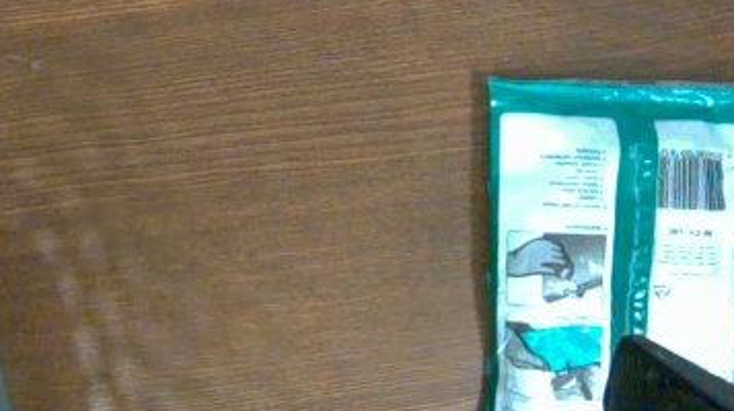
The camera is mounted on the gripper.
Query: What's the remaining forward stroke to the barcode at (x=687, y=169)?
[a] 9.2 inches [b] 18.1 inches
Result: a
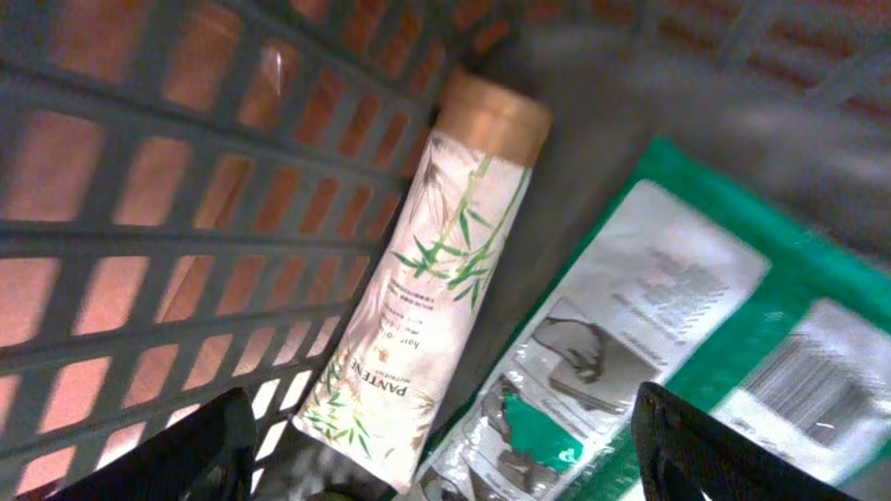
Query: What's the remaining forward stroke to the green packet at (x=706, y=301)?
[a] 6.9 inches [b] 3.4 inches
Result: b
